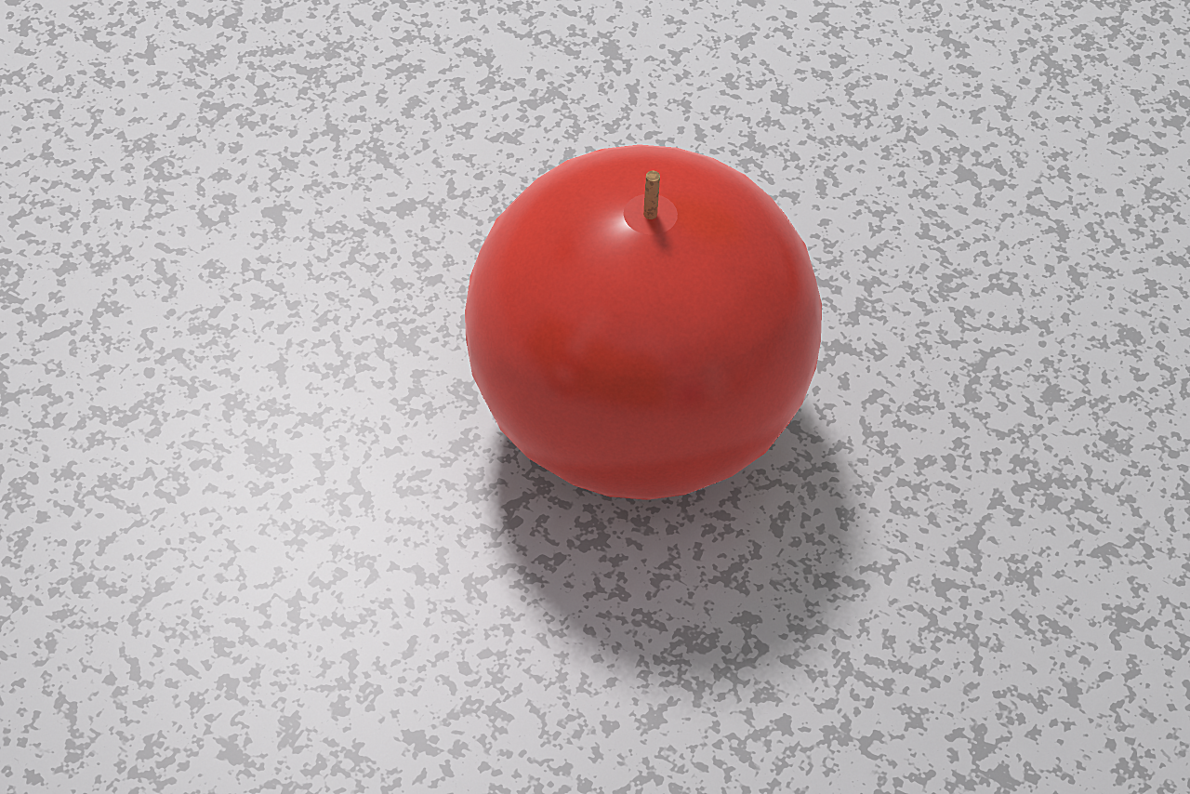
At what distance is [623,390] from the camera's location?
396 mm

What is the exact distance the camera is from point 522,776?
1.325 ft

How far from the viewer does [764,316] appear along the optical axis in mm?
401

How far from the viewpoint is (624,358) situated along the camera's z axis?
15.52 inches

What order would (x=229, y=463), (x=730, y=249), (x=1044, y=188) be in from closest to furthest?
(x=730, y=249), (x=229, y=463), (x=1044, y=188)

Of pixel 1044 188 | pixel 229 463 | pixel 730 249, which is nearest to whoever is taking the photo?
pixel 730 249

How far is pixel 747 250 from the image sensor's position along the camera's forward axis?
1.320ft

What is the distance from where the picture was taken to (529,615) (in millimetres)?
424

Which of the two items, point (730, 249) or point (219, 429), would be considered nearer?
point (730, 249)

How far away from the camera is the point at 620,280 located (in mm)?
395

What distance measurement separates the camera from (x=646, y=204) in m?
0.398

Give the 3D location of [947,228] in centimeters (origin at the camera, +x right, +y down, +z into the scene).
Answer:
(7.6, -3.6, 48.4)

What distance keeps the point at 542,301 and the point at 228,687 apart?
92 millimetres

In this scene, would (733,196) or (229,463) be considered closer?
(733,196)

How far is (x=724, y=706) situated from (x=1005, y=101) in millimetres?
169

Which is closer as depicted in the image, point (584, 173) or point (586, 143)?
point (584, 173)

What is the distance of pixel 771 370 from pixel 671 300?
0.024 m

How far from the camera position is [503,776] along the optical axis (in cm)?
40.4

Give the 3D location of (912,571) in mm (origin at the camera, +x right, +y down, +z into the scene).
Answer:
(61, 34, 432)

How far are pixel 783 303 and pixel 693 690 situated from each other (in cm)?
7.4

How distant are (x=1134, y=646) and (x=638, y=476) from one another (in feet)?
0.329

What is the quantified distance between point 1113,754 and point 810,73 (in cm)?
17.7

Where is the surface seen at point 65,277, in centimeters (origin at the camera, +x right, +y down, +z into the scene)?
(-11.1, -2.5, 47.0)
